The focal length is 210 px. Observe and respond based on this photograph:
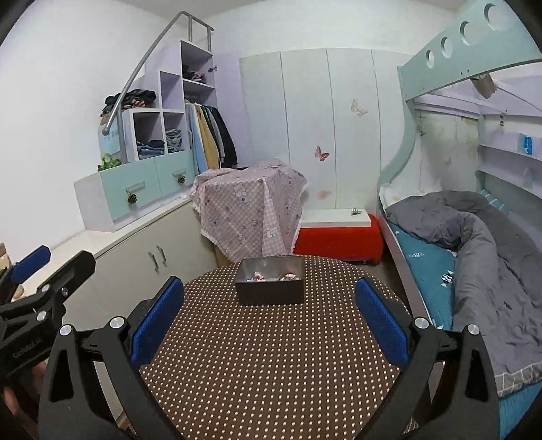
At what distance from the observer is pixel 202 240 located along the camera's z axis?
1326mm

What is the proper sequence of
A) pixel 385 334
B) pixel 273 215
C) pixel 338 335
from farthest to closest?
pixel 273 215 → pixel 338 335 → pixel 385 334

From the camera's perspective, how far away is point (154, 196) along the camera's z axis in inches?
40.98

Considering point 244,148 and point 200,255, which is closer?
point 200,255

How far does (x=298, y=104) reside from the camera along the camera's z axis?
5.164 feet

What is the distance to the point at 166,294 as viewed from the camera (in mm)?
90

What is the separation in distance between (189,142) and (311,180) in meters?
1.043

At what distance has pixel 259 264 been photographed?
49.9 cm

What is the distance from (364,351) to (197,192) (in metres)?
1.195

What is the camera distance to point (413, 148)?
1.445 m

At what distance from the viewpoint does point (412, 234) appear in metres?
1.118

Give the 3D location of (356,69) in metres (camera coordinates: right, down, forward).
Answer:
(0.707, -1.234, 1.328)

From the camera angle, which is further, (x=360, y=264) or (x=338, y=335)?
(x=360, y=264)

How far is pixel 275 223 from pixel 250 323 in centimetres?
80.5

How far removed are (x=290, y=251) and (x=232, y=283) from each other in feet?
3.575

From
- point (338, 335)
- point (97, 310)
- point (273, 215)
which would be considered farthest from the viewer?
point (273, 215)

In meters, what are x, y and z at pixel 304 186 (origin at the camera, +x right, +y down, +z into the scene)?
(0.288, -0.286, 1.820)

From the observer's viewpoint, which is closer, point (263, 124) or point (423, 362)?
point (423, 362)

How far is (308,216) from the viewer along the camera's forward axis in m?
1.753

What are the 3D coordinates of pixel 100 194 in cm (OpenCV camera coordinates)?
(-77.7, -11.8, 74.5)

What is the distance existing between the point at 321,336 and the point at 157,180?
1.101 meters

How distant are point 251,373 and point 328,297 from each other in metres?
0.233

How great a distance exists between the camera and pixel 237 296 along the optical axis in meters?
0.471
